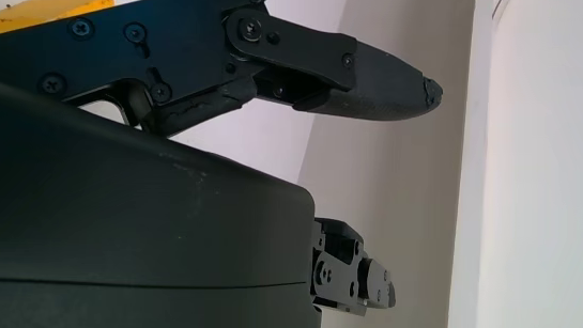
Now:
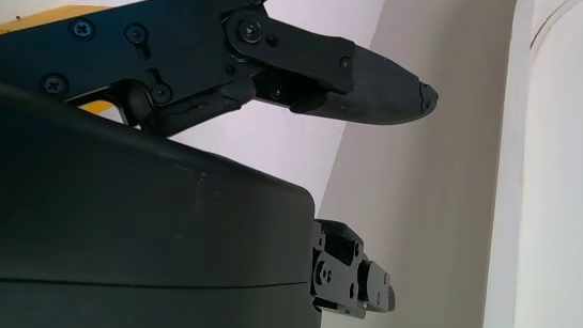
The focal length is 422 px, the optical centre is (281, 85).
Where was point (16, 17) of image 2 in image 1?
[6, 6]
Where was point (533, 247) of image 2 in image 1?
[496, 200]
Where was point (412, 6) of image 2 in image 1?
out of view
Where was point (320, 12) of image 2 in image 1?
out of view
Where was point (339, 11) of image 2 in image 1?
out of view
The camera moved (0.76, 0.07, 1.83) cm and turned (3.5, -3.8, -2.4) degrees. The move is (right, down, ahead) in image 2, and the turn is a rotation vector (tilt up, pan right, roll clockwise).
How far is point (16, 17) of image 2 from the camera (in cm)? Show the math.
Same point in image 1: (6, 6)
Lens distortion: small
Corrected for the turn = (6, 6) rotated by (-3.5, 3.8, 2.4) degrees = (50, 25)
Parallax in x = 50 - 16 = 34 px
Pixels from centre = 50 - 281 = -231 px
Depth = (focal length × move right - pixels from centre × move ahead) / parallax = (422 × 0.76 - (-231) × 1.83) / 34 = (320.72 - (-422.73)) / 34 = 743.45 / 34 = 21.9 cm
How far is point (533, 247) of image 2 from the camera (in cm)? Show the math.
Same point in image 1: (496, 200)
Lens distortion: small
Corrected for the turn = (496, 200) rotated by (-3.5, 3.8, 2.4) degrees = (531, 243)
Parallax in y = 243 - 247 = -4 px, too small to triangulate
Depth ≈ 54.6 cm
